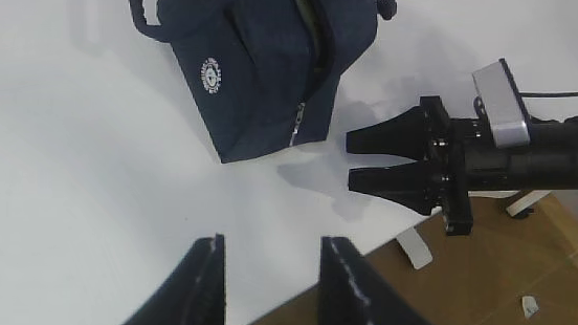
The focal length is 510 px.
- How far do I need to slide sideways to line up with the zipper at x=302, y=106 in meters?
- Right: 0.028 metres.
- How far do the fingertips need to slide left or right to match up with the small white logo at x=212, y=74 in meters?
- Left: 0.054 metres.
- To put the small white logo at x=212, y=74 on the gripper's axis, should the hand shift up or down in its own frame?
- Down.
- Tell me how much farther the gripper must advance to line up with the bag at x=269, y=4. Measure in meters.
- 0.297 metres.
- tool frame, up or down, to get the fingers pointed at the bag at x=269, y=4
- Up.
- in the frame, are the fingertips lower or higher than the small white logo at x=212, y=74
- Lower.
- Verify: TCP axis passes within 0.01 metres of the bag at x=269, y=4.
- No.
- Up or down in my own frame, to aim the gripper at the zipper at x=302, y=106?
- Down.
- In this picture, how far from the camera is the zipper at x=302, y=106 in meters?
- 0.445 metres.
